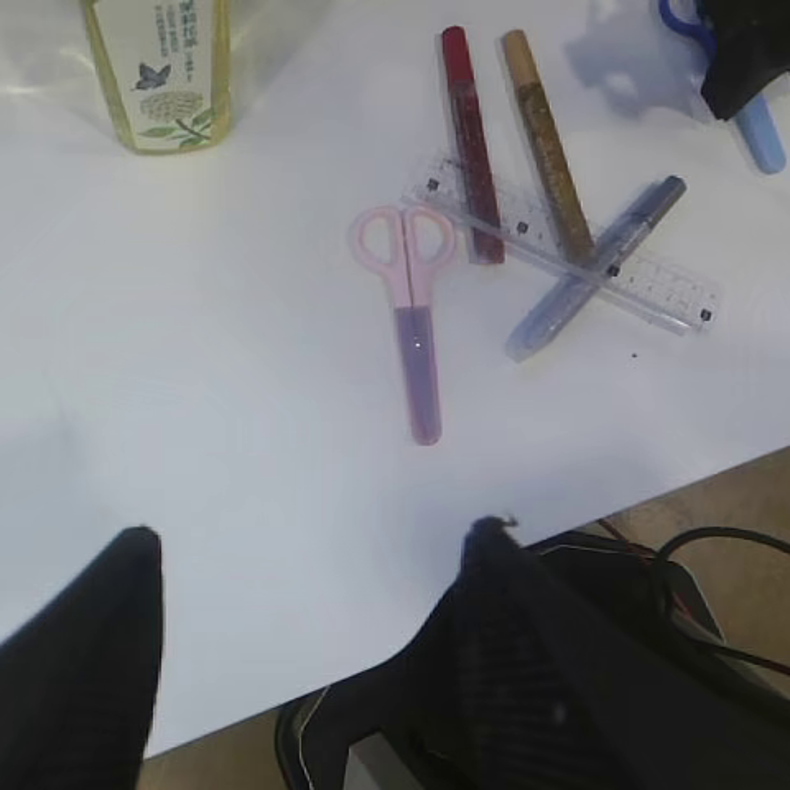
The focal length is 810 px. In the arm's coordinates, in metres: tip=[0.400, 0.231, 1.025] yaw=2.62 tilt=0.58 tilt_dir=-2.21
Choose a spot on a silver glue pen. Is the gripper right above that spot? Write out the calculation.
Silver glue pen: at (634, 226)
Spot straight below the gripper: (261, 550)
Offset right in the image ≈ 0.187 m
Offset up in the image ≈ 0.163 m
Image right, in the arm's axes = (cos(yaw), sin(yaw)) = (cos(2.62), sin(2.62)) = (-0.867, 0.498)
Image up, in the arm's axes = (-sin(yaw), cos(yaw)) = (-0.498, -0.867)
Move = offset right * image right + offset up * image up = 0.187 * (-0.867, 0.498) + 0.163 * (-0.498, -0.867) = (-0.243, -0.048) m
Target = tip + move = (0.400, 0.231) + (-0.243, -0.048) = (0.157, 0.183) m
Length of the move = sqrt((-0.243)^2 + (-0.048)^2) = 0.248 m
Lined up (within 0.02 m)? 0.248 >= 0.02, so no
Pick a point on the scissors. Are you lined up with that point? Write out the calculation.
Scissors: at (407, 272)
Spot straight below the gripper: (261, 550)
Offset right in the image ≈ 0.071 m
Offset up in the image ≈ 0.137 m
Image right, in the arm's axes = (cos(yaw), sin(yaw)) = (cos(2.62), sin(2.62)) = (-0.867, 0.498)
Image up, in the arm's axes = (-sin(yaw), cos(yaw)) = (-0.498, -0.867)
Move = offset right * image right + offset up * image up = 0.071 * (-0.867, 0.498) + 0.137 * (-0.498, -0.867) = (-0.130, -0.083) m
Target = tip + move = (0.400, 0.231) + (-0.130, -0.083) = (0.270, 0.148) m
Length of the move = sqrt((-0.130)^2 + (-0.083)^2) = 0.154 m
Lined up (within 0.02 m)? 0.154 >= 0.02, so no
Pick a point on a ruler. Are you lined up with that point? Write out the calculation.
Ruler: at (660, 292)
Spot straight below the gripper: (261, 550)
Offset right in the image ≈ 0.200 m
Offset up in the image ≈ 0.128 m
Image right, in the arm's axes = (cos(yaw), sin(yaw)) = (cos(2.62), sin(2.62)) = (-0.867, 0.498)
Image up, in the arm's axes = (-sin(yaw), cos(yaw)) = (-0.498, -0.867)
Move = offset right * image right + offset up * image up = 0.200 * (-0.867, 0.498) + 0.128 * (-0.498, -0.867) = (-0.237, -0.011) m
Target = tip + move = (0.400, 0.231) + (-0.237, -0.011) = (0.163, 0.220) m
Length of the move = sqrt((-0.237)^2 + (-0.011)^2) = 0.237 m
Lined up (within 0.02 m)? 0.237 >= 0.02, so no
